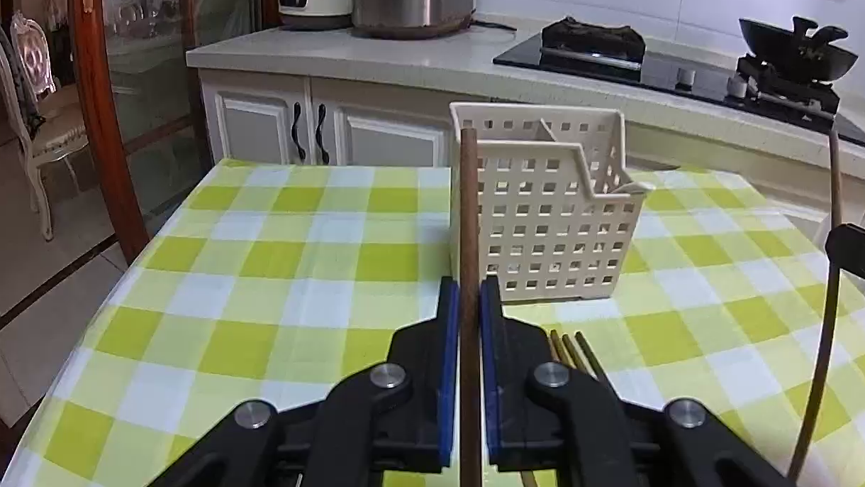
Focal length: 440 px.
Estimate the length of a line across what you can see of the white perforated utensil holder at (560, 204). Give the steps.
Physical size ~ 16.2 cm
Opposite edges: (549, 106), (549, 299)
Size in the image = 299 - 106 = 193 px
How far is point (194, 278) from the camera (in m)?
0.346
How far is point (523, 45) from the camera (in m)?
0.899
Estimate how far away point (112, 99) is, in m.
0.801
